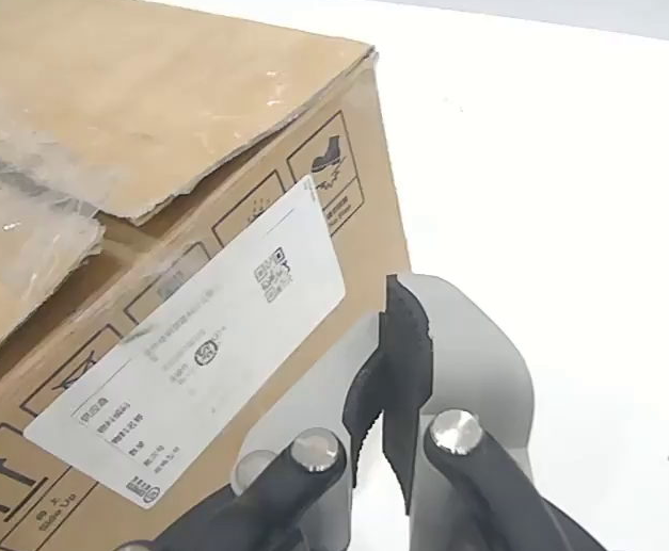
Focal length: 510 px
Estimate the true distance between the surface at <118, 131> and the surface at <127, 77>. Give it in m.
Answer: 0.042 meters
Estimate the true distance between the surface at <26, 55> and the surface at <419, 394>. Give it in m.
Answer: 0.281 meters
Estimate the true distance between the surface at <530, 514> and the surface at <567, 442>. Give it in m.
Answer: 0.209 meters
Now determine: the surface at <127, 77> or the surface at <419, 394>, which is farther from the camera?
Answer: The surface at <127, 77>
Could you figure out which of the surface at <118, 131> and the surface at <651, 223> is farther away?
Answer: The surface at <651, 223>
